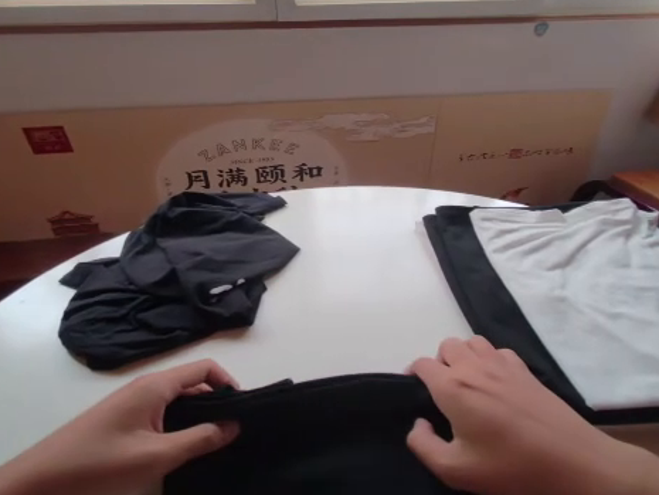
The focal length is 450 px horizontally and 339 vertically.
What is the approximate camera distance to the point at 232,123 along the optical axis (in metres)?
1.260

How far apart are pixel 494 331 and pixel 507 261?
0.122m

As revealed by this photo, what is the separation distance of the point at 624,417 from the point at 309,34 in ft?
3.988

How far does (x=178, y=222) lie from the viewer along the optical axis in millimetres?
596

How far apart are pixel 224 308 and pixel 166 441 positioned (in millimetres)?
182

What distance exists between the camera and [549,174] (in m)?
1.589

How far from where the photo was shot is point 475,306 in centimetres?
43.7

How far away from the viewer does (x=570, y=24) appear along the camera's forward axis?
1.188 m

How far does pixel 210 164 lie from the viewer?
1343mm

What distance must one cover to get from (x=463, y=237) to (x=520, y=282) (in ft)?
0.355

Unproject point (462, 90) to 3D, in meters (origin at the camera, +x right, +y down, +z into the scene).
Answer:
(0.403, -0.631, 1.289)

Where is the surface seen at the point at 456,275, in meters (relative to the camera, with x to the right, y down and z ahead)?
(0.133, 0.037, 0.485)

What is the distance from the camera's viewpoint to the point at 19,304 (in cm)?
50.0

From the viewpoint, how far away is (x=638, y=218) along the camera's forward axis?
531 millimetres

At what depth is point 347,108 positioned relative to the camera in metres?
1.281

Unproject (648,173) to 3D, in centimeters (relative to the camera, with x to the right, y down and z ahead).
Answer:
(101.5, -31.5, 140.1)
